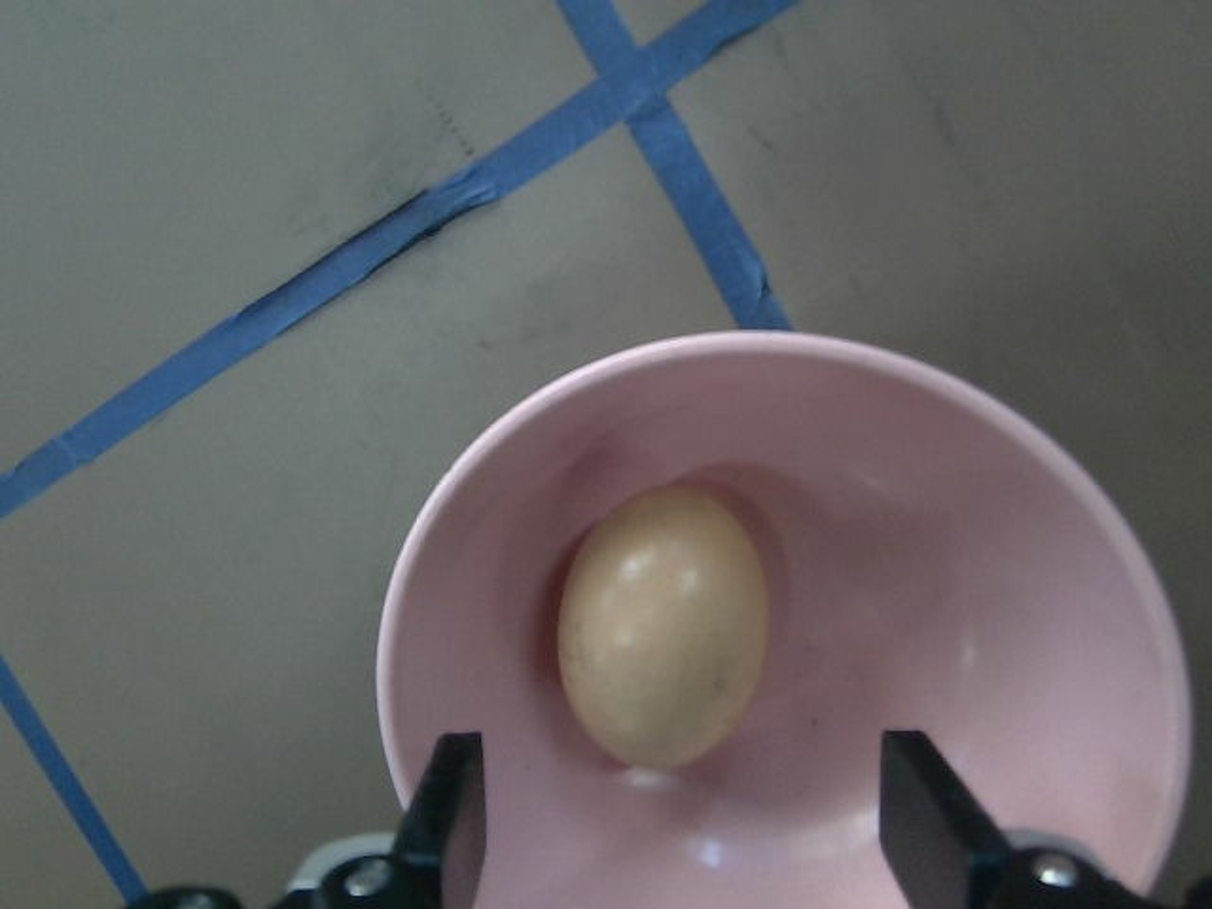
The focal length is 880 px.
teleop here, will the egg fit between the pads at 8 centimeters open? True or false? True
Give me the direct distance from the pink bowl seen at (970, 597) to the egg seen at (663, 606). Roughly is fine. 6 centimeters
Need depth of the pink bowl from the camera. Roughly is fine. 17 centimeters
